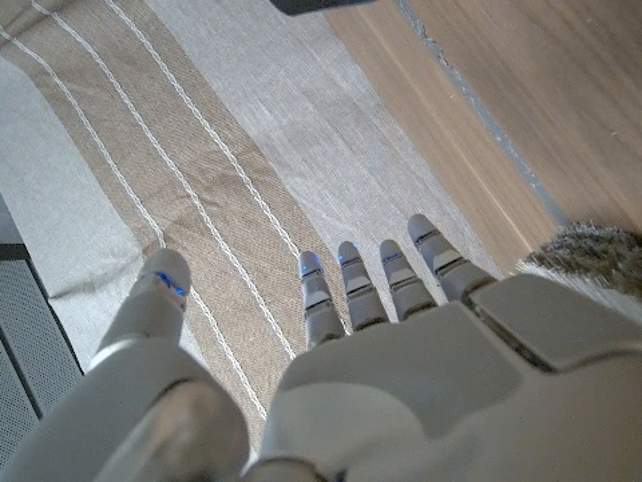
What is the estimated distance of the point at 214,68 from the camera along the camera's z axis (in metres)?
0.609

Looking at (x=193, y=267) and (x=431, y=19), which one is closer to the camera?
(x=431, y=19)

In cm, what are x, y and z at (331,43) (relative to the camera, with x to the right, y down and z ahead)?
(2.0, -33.0, 55.0)

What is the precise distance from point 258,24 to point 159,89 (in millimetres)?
241

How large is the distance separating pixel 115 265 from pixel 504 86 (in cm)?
74.0

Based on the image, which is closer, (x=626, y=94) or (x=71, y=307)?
(x=626, y=94)

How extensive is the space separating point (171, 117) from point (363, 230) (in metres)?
0.454

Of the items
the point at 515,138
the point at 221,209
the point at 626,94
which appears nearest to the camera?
the point at 626,94

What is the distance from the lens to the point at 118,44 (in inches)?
26.40

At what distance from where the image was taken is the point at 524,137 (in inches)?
8.22

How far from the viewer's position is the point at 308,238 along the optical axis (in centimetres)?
54.6

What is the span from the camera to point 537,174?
22.1 centimetres

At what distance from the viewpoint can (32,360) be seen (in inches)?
49.18

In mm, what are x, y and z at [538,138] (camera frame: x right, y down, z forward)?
(147, -63, 196)

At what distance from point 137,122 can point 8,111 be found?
14.75 inches

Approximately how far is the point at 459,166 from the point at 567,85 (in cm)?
21.7

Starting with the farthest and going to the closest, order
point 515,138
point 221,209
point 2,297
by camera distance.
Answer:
point 2,297 → point 221,209 → point 515,138

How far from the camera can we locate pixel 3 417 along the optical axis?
3.596ft

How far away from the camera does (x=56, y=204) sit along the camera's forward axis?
0.708 m

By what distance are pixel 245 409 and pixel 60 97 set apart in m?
0.761

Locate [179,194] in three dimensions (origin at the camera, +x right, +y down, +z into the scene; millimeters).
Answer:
(-288, -86, 625)

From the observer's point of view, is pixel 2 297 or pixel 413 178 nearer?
pixel 413 178

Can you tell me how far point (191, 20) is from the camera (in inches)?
24.50
